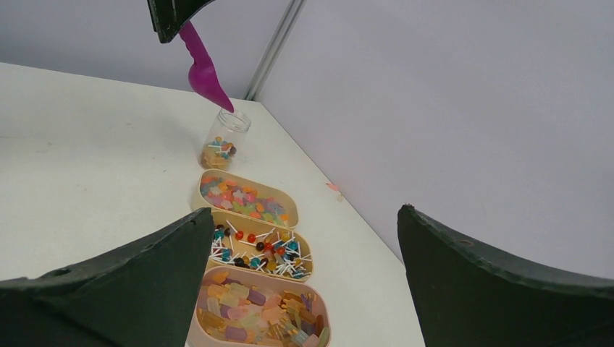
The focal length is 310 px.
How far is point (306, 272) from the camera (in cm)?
49.7
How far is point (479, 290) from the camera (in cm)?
8.0
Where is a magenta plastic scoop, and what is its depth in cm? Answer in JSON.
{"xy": [203, 79], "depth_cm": 47.6}
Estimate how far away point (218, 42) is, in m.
0.85
